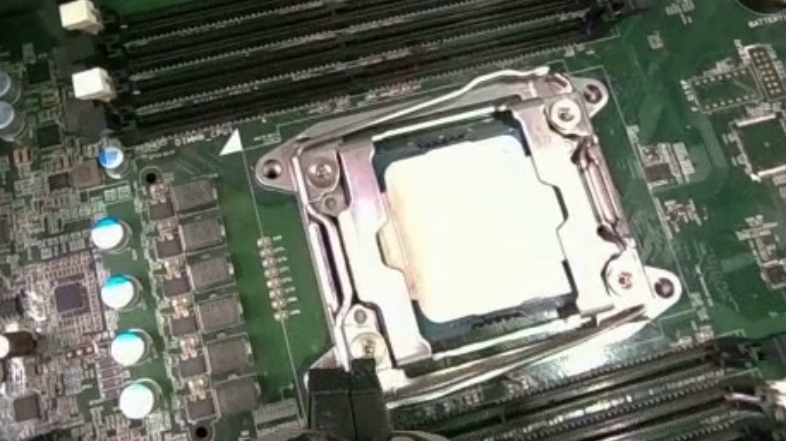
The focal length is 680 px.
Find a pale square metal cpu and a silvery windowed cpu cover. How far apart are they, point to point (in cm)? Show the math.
Pale square metal cpu: at (479, 227), depth ≈ 17.6 cm
Silvery windowed cpu cover: at (350, 208), depth ≈ 17.8 cm
Difference across the image ≈ 3.3 cm
Depth difference = 17.8 - 17.6 = 0.2 cm
Total distance = sqrt(difference across the image^2 + depth difference^2) = sqrt(3.3^2 + 0.2^2) = 3.3 cm
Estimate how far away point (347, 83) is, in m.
0.19
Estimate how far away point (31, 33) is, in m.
0.20
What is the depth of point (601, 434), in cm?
16.8
